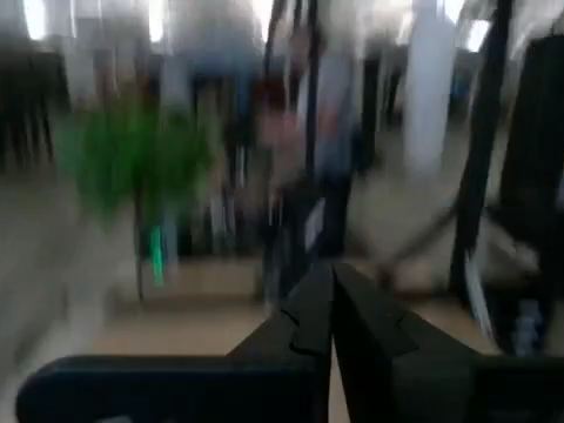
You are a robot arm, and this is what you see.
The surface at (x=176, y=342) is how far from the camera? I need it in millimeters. 737 millimeters
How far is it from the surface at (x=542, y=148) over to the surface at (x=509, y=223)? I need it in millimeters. 203 millimeters
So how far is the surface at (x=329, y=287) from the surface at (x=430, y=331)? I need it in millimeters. 28 millimeters
